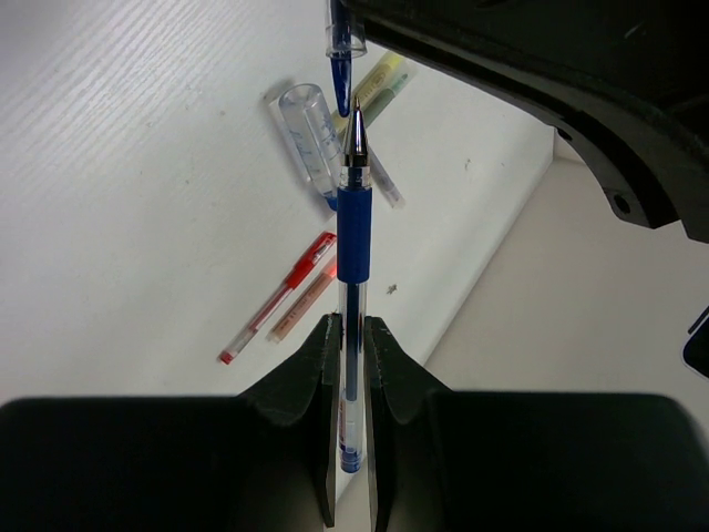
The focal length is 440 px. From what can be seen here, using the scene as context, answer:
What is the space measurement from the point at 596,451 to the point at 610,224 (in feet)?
2.881

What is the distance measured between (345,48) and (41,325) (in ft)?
0.745

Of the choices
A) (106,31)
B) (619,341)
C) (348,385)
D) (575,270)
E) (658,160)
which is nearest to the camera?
(658,160)

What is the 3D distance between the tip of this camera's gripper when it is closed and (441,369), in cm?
63.7

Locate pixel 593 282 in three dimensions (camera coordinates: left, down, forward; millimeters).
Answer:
(-413, 30, 737)

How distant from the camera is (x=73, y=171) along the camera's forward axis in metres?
0.221

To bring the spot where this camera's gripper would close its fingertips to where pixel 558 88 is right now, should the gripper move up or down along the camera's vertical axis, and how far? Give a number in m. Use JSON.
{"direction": "up", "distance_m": 0.063}

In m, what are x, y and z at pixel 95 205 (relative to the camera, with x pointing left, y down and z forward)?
(0.139, -0.032, 0.236)

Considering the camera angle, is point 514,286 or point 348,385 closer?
point 348,385

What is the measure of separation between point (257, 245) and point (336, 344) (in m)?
0.235

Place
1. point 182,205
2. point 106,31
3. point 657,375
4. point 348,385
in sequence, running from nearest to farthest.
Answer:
point 348,385 → point 106,31 → point 182,205 → point 657,375

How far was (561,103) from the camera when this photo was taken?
12.2 centimetres

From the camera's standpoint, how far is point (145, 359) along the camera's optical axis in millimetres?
299

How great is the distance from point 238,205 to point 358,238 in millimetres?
203

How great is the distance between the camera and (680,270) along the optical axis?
697mm

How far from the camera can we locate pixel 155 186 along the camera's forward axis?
258 mm

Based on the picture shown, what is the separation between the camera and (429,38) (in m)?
0.106

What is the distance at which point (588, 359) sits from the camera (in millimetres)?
676

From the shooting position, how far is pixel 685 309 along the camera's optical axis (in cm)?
66.7

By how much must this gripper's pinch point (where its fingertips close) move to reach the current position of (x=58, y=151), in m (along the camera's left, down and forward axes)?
(0.144, -0.076, 0.063)

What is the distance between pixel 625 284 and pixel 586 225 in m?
0.133

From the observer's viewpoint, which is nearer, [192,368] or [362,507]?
[192,368]

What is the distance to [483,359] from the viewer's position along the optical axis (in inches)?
28.81

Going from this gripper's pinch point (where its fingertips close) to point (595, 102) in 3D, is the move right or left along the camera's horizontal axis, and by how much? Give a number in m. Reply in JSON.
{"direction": "right", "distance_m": 0.057}

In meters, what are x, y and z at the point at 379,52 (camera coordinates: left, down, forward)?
(-0.024, -0.178, 0.366)

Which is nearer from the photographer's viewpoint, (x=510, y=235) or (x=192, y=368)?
(x=192, y=368)

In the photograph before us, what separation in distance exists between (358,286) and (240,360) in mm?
271
